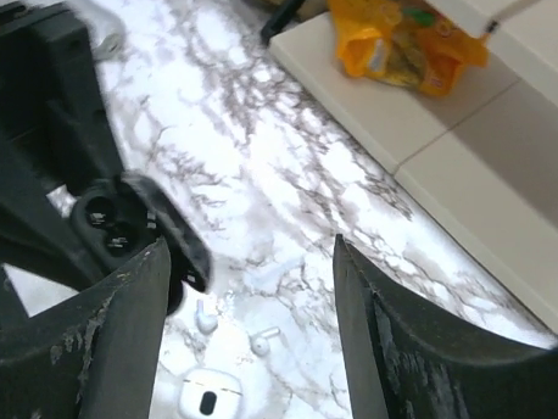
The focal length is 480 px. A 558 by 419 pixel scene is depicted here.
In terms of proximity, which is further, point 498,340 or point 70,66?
point 70,66

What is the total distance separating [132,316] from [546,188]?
0.55 metres

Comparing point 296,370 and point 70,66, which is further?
point 296,370

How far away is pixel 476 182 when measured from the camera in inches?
21.06

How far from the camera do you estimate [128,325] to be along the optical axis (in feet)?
0.35

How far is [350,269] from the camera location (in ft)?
0.40

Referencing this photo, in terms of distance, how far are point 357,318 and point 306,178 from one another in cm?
43.8

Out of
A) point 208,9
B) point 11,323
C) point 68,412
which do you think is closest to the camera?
point 68,412

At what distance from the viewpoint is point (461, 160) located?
21.56 inches

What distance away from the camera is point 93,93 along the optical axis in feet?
0.68

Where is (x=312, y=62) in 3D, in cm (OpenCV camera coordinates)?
(4.1, -18.2, 58.8)

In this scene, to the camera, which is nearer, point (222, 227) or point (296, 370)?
point (296, 370)

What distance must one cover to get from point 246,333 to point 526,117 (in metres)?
0.43

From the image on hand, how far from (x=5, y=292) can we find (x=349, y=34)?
445 mm

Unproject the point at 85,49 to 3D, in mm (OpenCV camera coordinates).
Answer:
(-81, -67, 195)

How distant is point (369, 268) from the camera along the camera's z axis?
12.1cm

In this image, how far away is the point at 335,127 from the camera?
0.58 metres

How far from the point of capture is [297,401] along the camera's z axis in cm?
43.6

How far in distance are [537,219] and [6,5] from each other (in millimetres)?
520

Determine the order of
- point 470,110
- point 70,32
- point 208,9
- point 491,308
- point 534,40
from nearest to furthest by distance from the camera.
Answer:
point 70,32 → point 534,40 → point 491,308 → point 470,110 → point 208,9

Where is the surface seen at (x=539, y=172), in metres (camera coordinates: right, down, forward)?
(0.299, -0.043, 0.551)

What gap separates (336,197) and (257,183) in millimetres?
90

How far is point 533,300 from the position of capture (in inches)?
18.80
